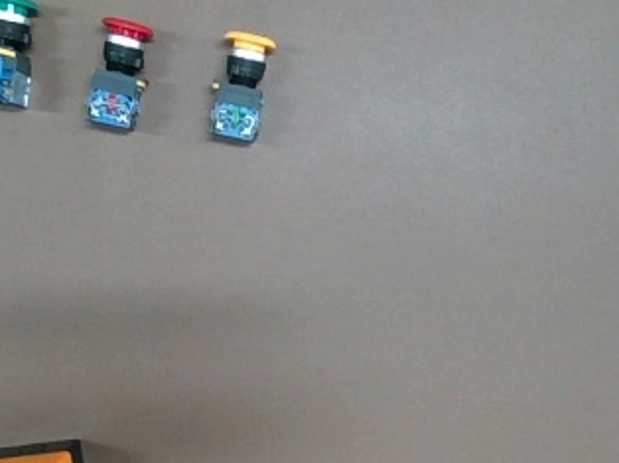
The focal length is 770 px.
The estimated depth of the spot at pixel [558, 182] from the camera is 62.5cm.
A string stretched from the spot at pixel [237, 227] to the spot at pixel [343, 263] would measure 9.0cm.
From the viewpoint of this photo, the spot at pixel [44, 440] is 61.8cm away.
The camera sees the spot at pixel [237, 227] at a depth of 61.6cm.
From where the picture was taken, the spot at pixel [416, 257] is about 62.4cm away.
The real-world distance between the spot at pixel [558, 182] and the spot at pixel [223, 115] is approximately 27.2cm.
